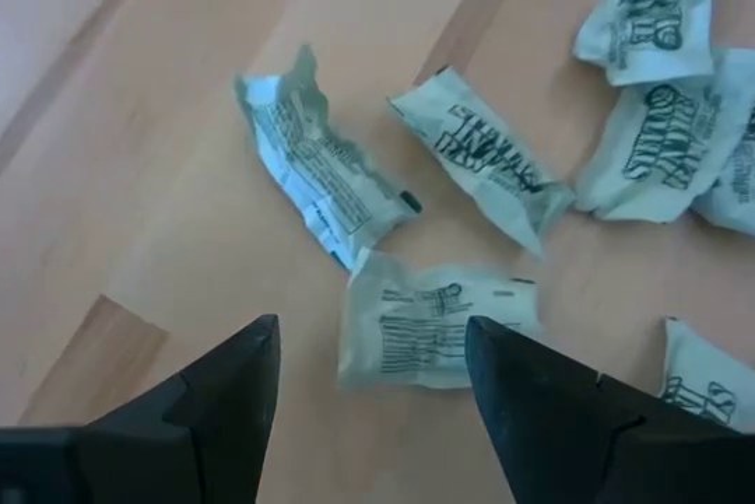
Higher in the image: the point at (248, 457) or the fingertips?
the fingertips

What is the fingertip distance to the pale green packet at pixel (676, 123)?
10.1 cm

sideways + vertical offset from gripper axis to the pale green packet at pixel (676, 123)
8.3 cm right; 4.8 cm up

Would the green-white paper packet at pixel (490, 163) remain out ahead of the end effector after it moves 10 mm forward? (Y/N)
Y

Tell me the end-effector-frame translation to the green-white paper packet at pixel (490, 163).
3.1 cm right; 3.8 cm up; 2.3 cm forward

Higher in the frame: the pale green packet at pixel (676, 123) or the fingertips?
the pale green packet at pixel (676, 123)

